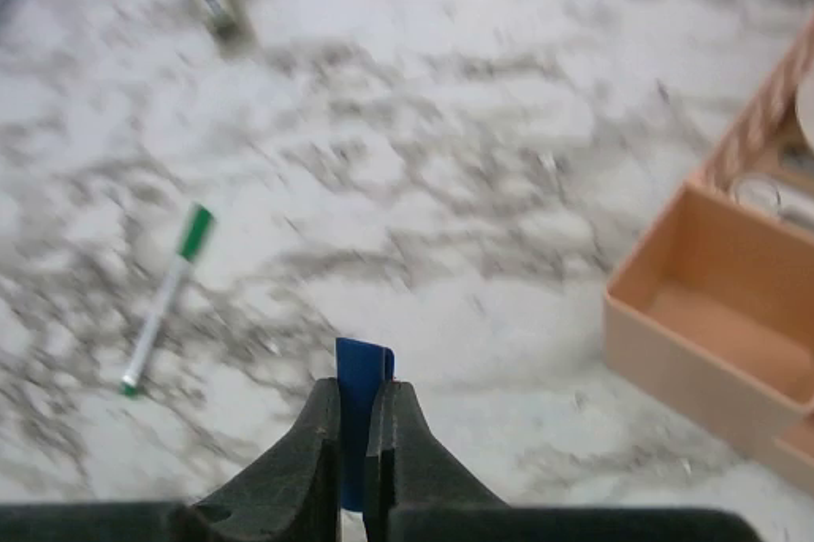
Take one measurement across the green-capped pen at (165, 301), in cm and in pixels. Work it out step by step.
True size ≈ 13.7 cm
Endpoints: (126, 393), (205, 208)
Size in pixels = √((205 − 126)² + (393 − 208)²) = 201 px
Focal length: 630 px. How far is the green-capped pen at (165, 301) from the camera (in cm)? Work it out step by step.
Distance = focal length × true size / size in pixels = 630 × 13.7 / 201 = 42.9 cm
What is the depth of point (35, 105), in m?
0.56
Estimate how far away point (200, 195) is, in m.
0.46
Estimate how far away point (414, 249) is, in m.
0.39
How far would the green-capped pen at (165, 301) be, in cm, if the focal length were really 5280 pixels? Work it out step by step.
Distance = focal length × true size / size in pixels = 5280 × 13.7 / 201 = 359.9 cm
